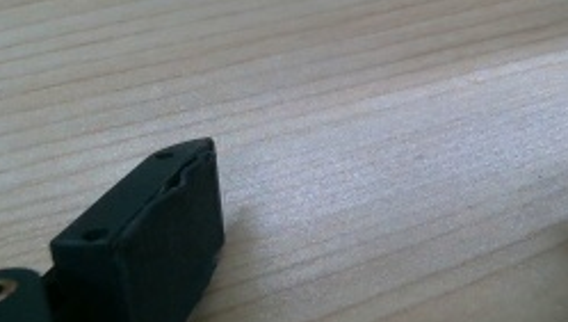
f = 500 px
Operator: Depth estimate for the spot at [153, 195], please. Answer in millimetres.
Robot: 74 millimetres
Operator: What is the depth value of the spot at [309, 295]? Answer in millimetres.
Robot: 99 millimetres
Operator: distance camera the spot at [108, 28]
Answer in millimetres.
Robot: 138 millimetres
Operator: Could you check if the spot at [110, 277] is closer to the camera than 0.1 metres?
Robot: yep
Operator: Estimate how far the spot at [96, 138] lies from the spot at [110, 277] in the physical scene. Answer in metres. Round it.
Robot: 0.06 metres
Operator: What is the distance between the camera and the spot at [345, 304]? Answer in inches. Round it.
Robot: 4 inches
